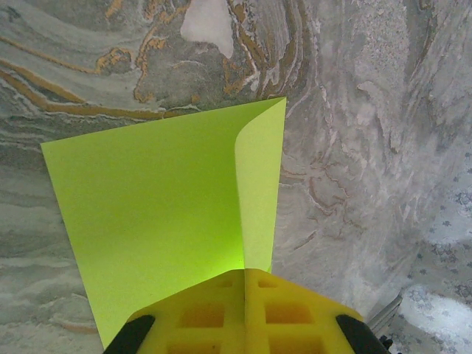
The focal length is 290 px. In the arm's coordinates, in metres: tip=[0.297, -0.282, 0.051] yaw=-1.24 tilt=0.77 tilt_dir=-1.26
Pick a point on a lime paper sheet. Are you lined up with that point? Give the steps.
Lime paper sheet: pixel (167, 200)
Where the gripper would land if lowered straight down: (186, 240)
Gap right in the picture ≈ -0.006 m
Gap up in the picture ≈ 0.020 m
Picture right, in the arm's axes = (cos(yaw), sin(yaw)) = (cos(-1.24), sin(-1.24)) = (0.325, -0.946)
Picture up, in the arm's axes = (-sin(yaw), cos(yaw)) = (0.946, 0.325)
Move = gap right × picture right + gap up × picture up = -0.006 × (0.325, -0.946) + 0.020 × (0.946, 0.325) = (0.017, 0.012) m
Target = tip + move = (0.297, -0.282) + (0.017, 0.012) = (0.314, -0.270) m
Distance to move = √(0.017² + 0.012²) = 0.021 m
Lined up (within 0.02 m)? 0.021 ≥ 0.02, so no
